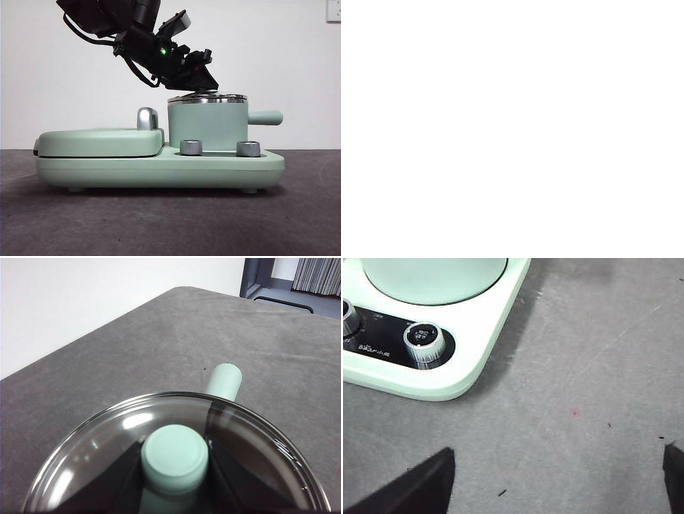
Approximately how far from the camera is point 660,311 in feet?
1.55

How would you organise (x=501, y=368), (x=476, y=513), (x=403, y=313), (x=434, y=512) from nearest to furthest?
(x=434, y=512) < (x=476, y=513) < (x=403, y=313) < (x=501, y=368)

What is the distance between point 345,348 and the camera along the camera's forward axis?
37.1 cm

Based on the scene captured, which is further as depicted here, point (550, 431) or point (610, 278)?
point (610, 278)

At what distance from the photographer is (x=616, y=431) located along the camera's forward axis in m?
0.38

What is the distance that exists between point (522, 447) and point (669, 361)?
19.7 cm

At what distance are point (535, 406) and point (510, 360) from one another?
65mm

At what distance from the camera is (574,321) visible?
462 millimetres

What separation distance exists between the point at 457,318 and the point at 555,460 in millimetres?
167

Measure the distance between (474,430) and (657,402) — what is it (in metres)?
0.19

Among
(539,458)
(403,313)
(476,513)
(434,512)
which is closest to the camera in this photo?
(434,512)

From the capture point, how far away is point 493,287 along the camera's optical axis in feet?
1.36

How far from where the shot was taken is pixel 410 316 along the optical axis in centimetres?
39.3

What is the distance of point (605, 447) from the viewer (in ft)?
1.23

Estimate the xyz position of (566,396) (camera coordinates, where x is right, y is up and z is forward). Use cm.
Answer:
(5.6, -1.2, 40.6)

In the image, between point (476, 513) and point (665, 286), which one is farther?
point (665, 286)

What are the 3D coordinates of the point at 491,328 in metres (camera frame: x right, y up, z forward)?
(-0.022, 0.057, 0.386)

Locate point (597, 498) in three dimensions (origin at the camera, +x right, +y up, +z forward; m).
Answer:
(0.075, -0.101, 0.349)

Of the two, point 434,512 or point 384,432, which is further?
point 384,432

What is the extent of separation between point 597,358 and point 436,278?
19.0 centimetres

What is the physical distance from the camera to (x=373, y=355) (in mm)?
367

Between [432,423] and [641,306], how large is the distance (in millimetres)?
290

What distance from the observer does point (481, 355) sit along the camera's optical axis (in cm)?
36.9
